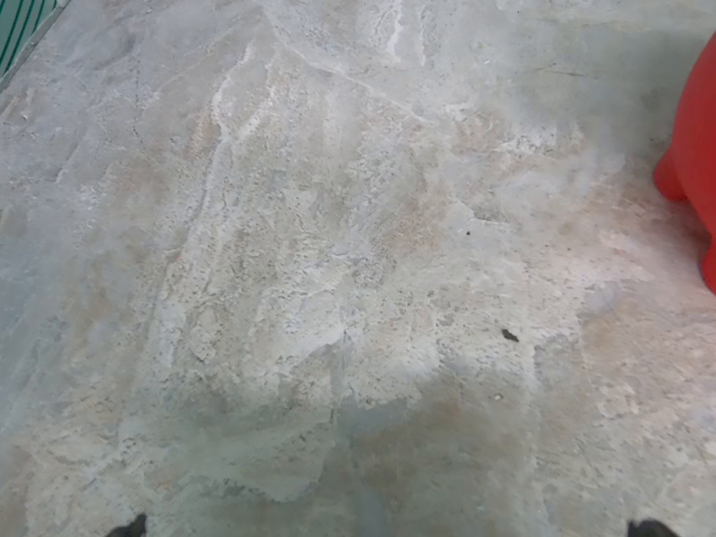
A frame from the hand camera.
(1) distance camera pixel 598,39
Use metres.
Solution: Around 0.258 metres.
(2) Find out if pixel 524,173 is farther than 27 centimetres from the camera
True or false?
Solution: false
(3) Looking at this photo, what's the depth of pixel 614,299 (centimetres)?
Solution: Approximately 17.7 centimetres.
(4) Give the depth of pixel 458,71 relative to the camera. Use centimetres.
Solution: Maybe 25.1 centimetres.
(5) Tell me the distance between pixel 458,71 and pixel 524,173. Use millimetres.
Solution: About 73 millimetres apart.
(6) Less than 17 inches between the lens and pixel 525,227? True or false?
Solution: true
